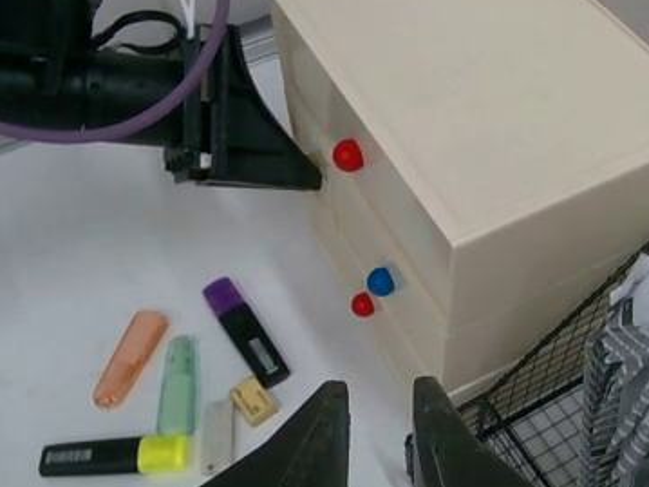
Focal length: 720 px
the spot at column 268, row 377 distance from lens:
0.546 m.
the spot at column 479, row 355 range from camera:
0.418 m.
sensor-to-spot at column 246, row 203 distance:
0.668 m.
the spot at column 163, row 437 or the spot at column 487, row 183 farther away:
The spot at column 163, row 437.
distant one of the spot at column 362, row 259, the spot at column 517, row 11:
The spot at column 362, row 259.
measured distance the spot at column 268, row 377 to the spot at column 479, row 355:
0.189 m.
